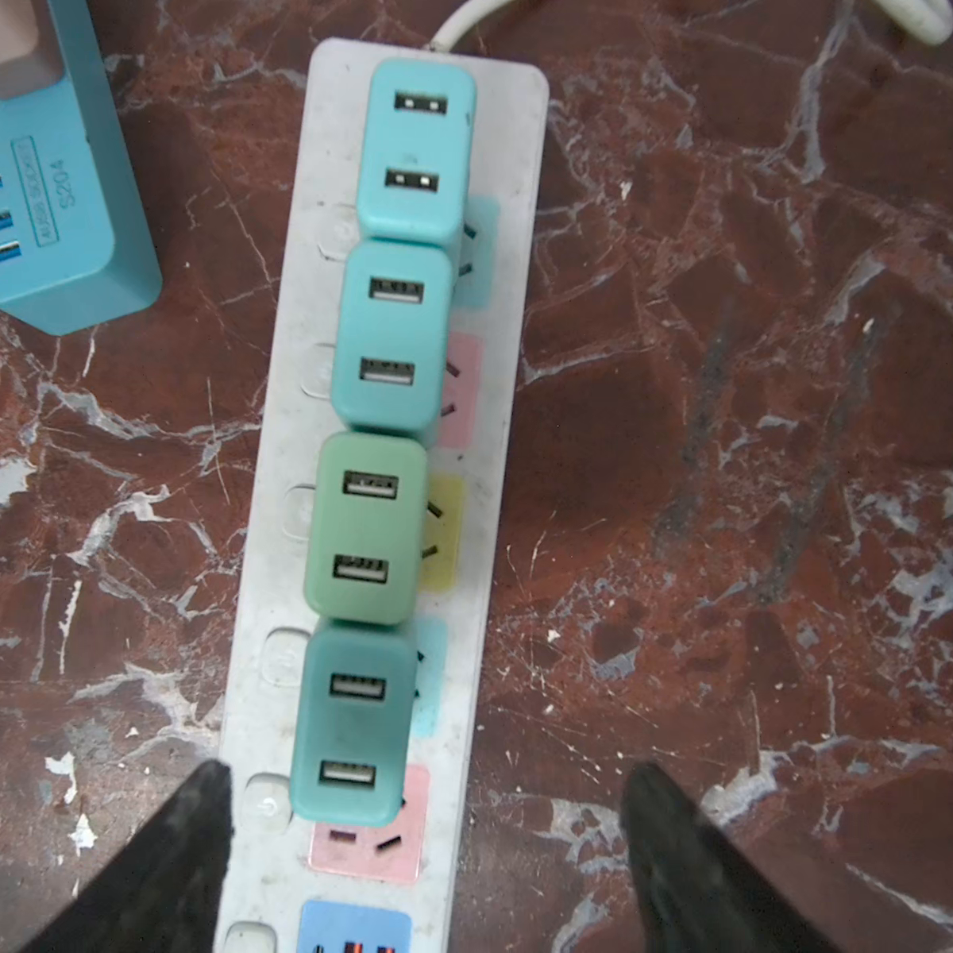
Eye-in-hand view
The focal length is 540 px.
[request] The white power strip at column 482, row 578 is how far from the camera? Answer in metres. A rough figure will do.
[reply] Approximately 0.17 m.
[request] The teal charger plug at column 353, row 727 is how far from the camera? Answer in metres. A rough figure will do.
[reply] Approximately 0.12 m.
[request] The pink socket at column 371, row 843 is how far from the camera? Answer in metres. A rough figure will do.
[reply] Approximately 0.17 m.
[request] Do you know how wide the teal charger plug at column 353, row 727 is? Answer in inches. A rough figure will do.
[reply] Approximately 1 in.
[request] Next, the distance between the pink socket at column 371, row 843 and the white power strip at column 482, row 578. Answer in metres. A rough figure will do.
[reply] Approximately 0.08 m.
